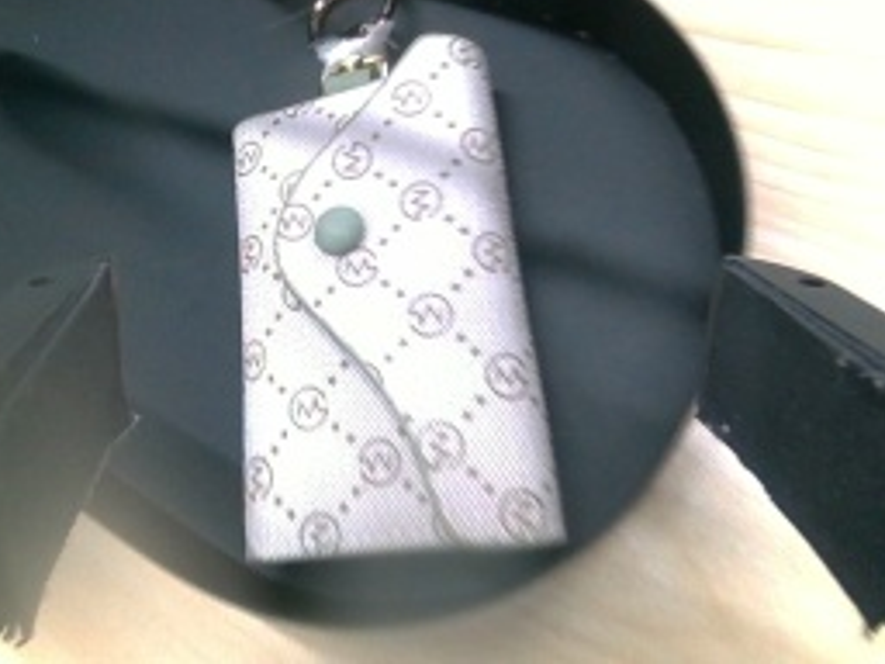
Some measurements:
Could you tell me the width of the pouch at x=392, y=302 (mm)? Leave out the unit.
59
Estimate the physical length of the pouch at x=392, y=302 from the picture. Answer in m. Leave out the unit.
0.095
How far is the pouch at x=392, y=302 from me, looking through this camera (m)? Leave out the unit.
0.145
